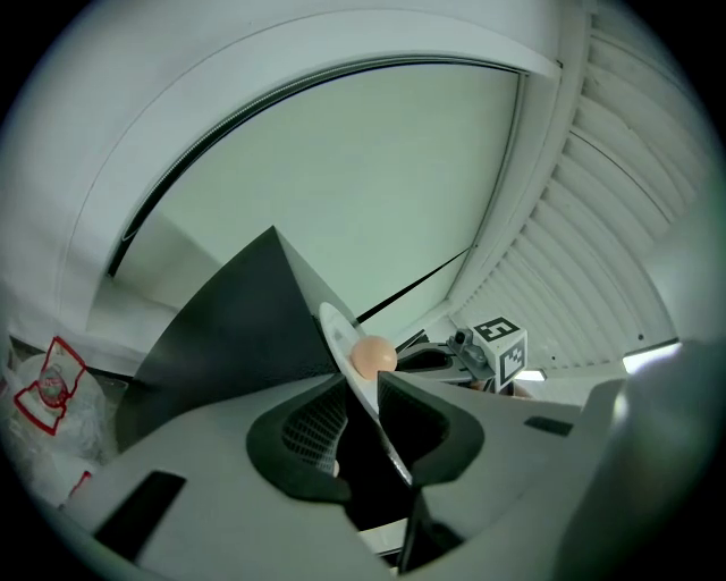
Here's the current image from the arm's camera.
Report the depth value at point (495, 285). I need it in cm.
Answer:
The depth is 223 cm.
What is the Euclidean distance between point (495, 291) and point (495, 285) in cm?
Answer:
Around 12 cm, point to point.
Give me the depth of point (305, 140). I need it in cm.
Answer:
It's about 37 cm away.
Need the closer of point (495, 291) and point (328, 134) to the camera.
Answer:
Point (328, 134).
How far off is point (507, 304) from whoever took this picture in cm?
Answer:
About 216 cm from the camera.
